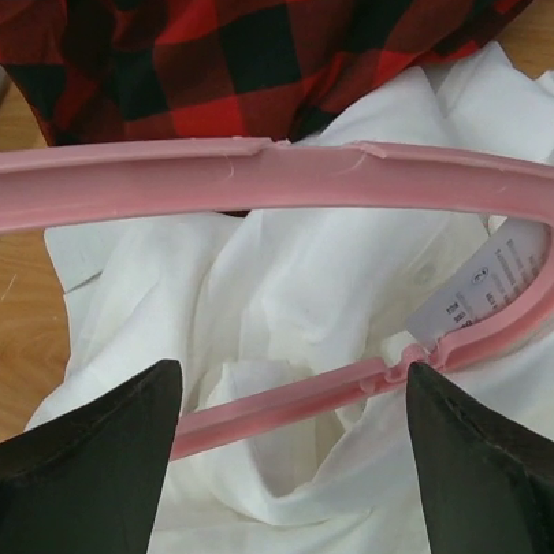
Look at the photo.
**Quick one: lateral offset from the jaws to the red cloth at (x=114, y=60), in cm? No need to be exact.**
11cm left

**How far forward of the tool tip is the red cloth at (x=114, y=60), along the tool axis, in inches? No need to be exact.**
9in

